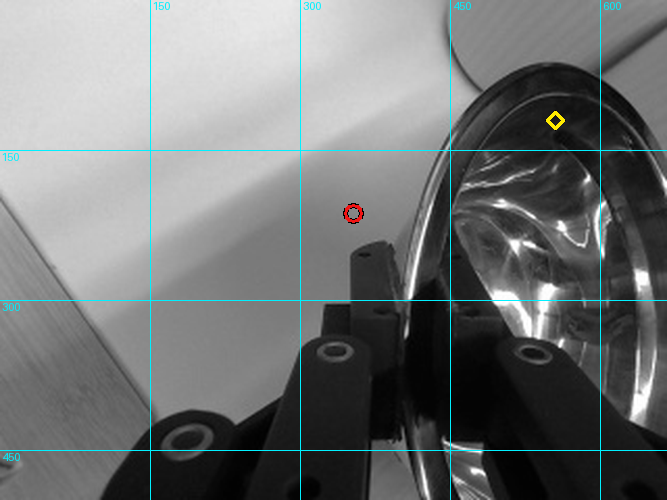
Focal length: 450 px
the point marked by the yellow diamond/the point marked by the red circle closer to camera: The point marked by the yellow diamond
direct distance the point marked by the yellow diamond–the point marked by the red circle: 3.6 inches
